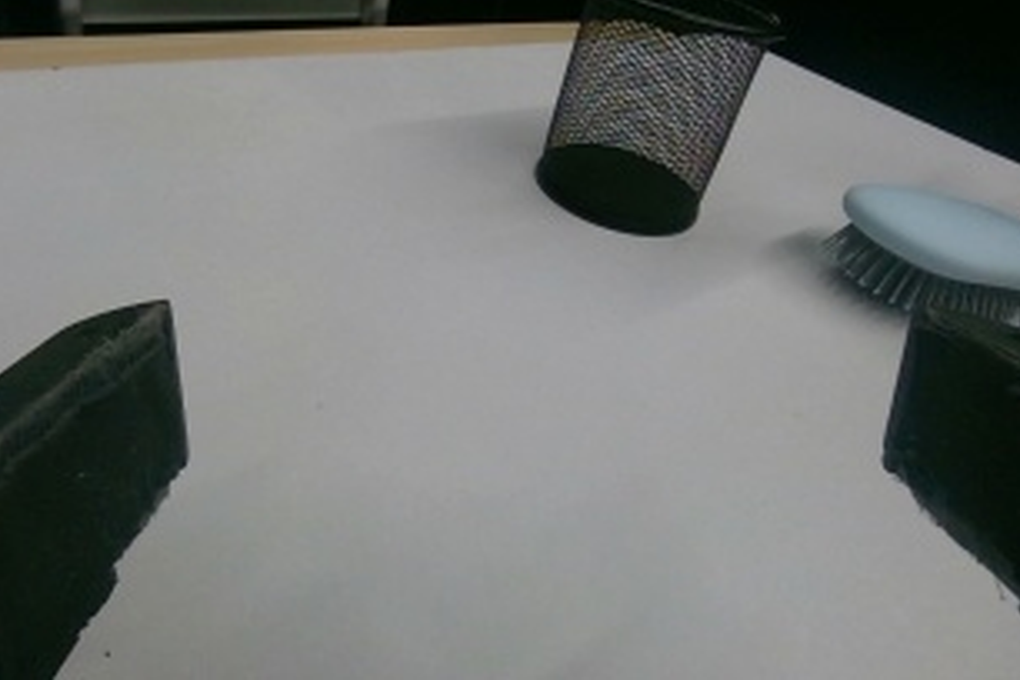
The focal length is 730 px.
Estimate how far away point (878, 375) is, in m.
0.286
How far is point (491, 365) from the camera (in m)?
0.243
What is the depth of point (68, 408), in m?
0.065
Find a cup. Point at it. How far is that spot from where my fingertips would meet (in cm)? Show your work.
Where the fingertips would meet: pixel (531, 328), depth ≈ 11.4 cm
Cup: pixel (675, 38), depth ≈ 28.4 cm
Forward = object depth - fingertip depth = 28.4 - 11.4 = 17.0 cm
Right of the fingertips ≈ 7.1 cm
Down from the fingertips ≈ -10.3 cm
Straight-line distance = √(forward² + right² + down²) = √(17.0² + 7.1² + (-10.3)²) = 21.1 cm
